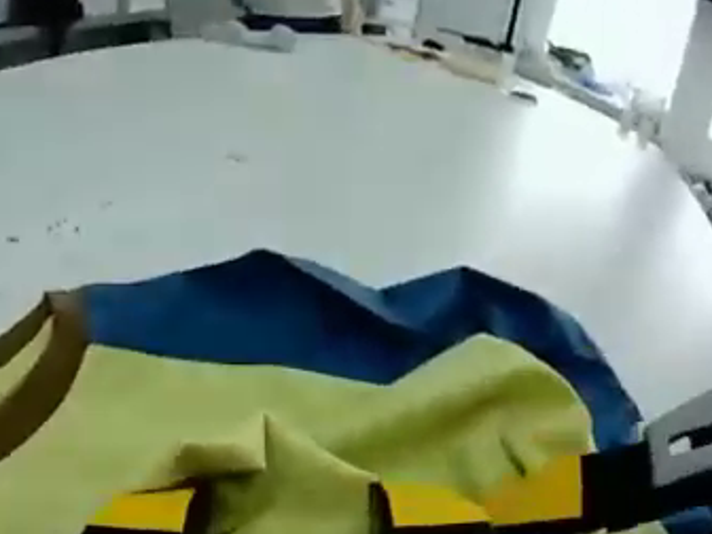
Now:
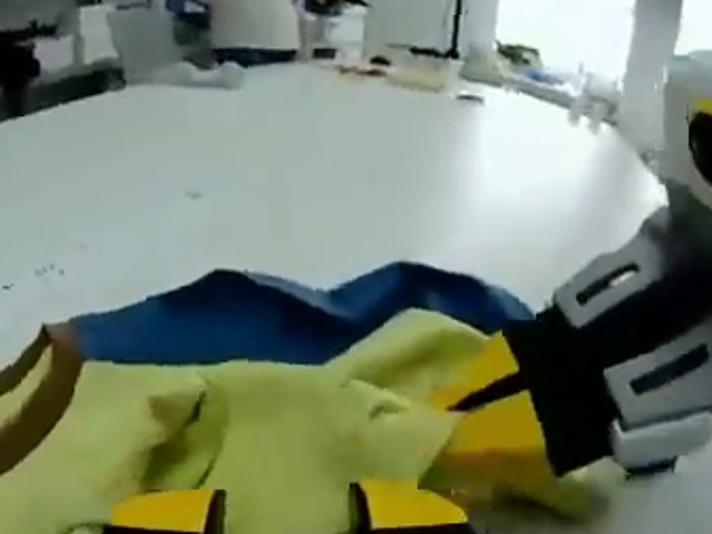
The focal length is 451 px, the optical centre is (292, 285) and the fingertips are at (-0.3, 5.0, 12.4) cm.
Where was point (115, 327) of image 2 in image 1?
[131, 303]
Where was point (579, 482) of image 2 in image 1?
out of view
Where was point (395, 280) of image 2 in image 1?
[455, 288]
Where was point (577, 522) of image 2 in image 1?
out of view
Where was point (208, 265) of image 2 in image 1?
[248, 244]
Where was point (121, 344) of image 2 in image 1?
[137, 325]
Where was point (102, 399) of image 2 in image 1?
[108, 390]
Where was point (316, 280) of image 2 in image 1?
[365, 276]
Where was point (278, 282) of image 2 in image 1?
[326, 274]
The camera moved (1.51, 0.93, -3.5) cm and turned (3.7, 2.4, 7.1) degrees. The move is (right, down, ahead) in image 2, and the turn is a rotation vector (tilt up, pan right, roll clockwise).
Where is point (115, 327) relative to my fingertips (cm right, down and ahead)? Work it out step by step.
Match in image 1: (131, 303)
Lens distortion: small
Corrected for the turn = (131, 303) rotated by (-3.7, -2.4, -7.1) degrees = (114, 354)
Parallax in y = 354 - 327 = 27 px
Pixels from centre = 354 - 285 = 69 px
Depth = (focal length × move down - pixels from centre × move ahead) / parallax = (451 × 0.93 - 69 × (-3.5)) / 27 = (419.43 - (-241.5)) / 27 = 660.93 / 27 = 24.5 cm
Right of the camera ≈ -10.2 cm
Down from the camera ≈ 2.4 cm
From the fingertips = (right, down, depth) - fingertips = (-10.2, 2.4, 24.5) - (-0.3, 5.0, 12.4) = (-9.9, -2.6, 12.1) cm
Between the fingers? no
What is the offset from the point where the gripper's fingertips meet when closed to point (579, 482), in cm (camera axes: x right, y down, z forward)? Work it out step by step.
Match in image 1: out of view, so can't triangulate
Depth ≈ 15.9 cm
Right of the camera ≈ 13.0 cm
Down from the camera ≈ 8.9 cm
From the fingertips = (right, down, depth) - fingertips = (13.0, 8.9, 15.9) - (-0.3, 5.0, 12.4) = (13.3, 3.9, 3.5) cm
Between the fingers? no
